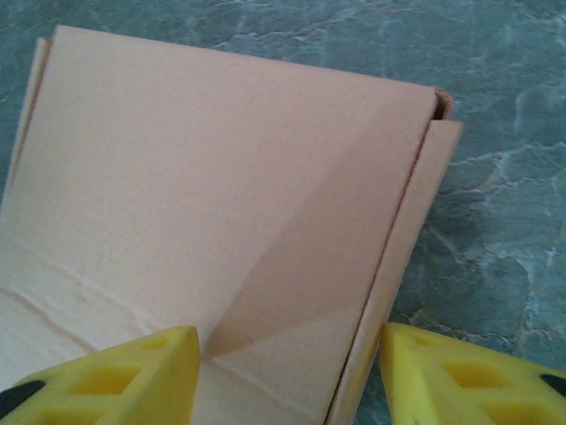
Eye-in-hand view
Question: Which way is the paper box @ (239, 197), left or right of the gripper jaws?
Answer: left

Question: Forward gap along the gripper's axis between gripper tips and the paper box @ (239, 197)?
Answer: 0.7 inches

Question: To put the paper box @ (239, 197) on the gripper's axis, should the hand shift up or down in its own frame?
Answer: up

